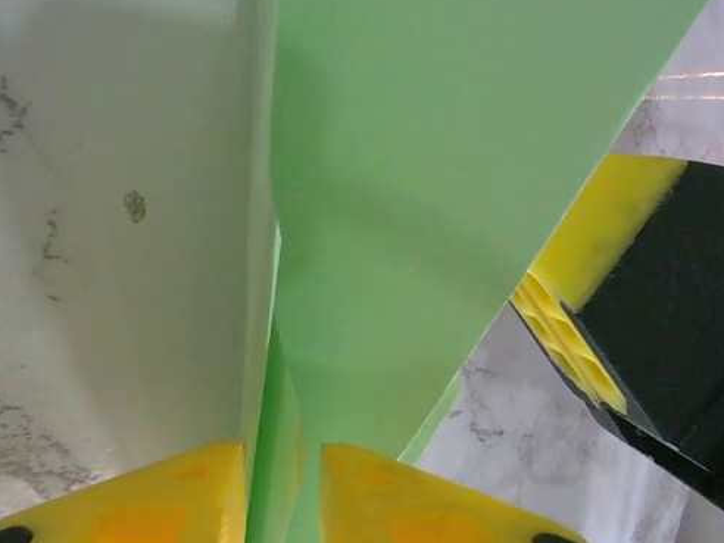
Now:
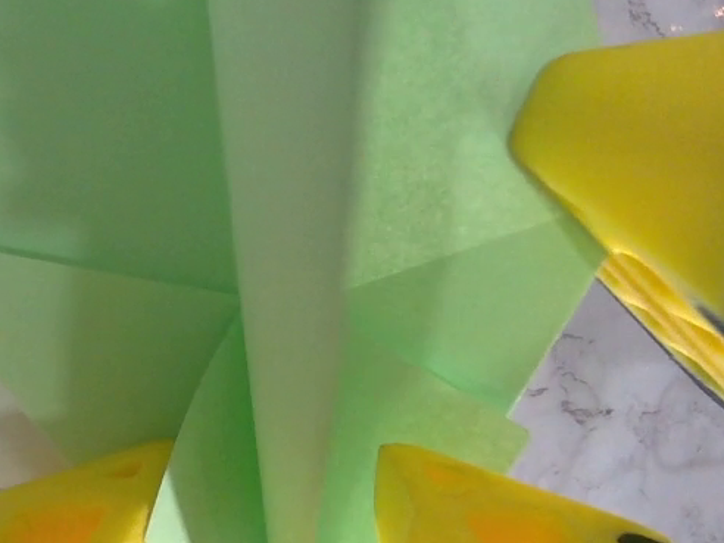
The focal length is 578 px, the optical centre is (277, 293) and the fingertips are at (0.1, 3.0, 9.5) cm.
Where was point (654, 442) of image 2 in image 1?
[529, 460]
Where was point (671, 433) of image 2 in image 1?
[541, 453]
